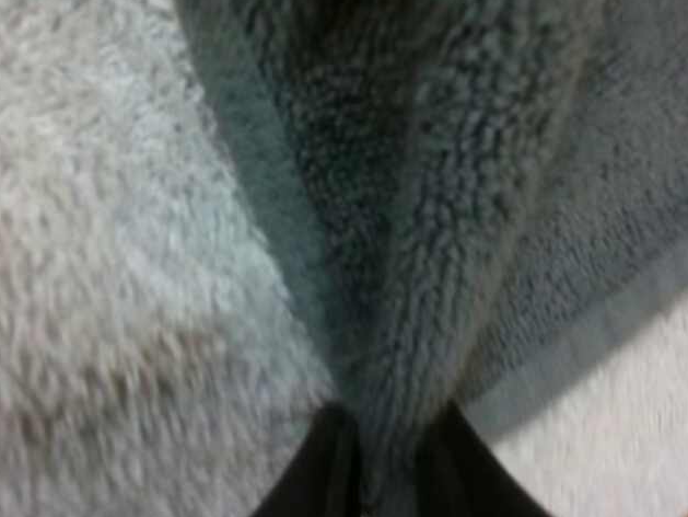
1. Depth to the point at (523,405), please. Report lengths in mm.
132
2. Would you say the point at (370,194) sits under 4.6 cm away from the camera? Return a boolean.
False
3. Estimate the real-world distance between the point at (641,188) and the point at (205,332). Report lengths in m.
0.088
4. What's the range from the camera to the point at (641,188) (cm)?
12.8
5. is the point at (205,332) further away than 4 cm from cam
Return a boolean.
True
